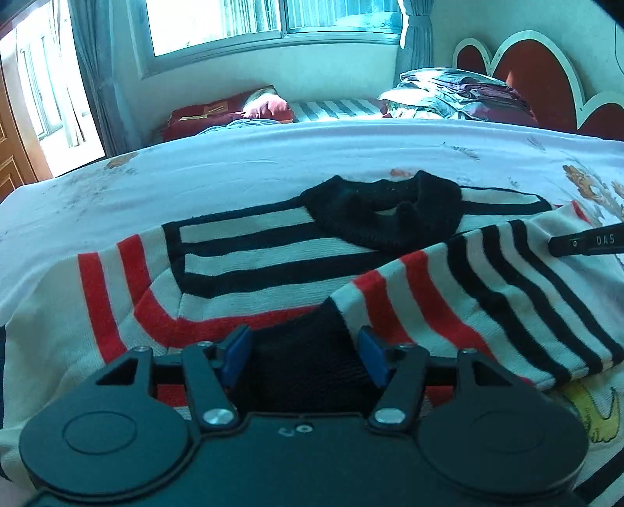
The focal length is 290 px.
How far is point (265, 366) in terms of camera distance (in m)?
0.15

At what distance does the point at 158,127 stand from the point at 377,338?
6.102 feet

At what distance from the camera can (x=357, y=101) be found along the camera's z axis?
152.5 centimetres

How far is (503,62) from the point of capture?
1.03m

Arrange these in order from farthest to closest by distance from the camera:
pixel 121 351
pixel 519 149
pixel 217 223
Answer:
pixel 519 149 → pixel 217 223 → pixel 121 351

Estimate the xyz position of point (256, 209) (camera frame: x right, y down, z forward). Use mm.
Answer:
(-43, -49, 251)

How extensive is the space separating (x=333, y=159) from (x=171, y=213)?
0.19 metres

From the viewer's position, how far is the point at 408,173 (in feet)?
0.98

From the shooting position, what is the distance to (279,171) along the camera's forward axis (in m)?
0.31

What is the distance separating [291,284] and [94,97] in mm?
1859

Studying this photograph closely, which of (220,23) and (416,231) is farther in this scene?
(220,23)

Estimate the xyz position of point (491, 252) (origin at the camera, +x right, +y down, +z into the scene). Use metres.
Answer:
(0.148, -0.010, 0.197)

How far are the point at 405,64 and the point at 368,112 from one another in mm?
547

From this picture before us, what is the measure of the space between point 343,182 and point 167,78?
1.70 meters

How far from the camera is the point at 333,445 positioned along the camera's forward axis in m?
0.05

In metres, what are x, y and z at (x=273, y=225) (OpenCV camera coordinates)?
(-0.026, -0.033, 0.236)

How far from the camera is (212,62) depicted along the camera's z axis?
1.33 meters

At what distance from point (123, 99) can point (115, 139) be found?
0.26 metres

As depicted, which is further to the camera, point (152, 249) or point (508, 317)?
point (152, 249)

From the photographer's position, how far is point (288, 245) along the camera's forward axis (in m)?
0.22

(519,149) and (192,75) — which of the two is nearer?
(519,149)

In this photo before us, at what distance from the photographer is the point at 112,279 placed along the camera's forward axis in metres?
0.19

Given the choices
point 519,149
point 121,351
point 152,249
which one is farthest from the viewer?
point 519,149
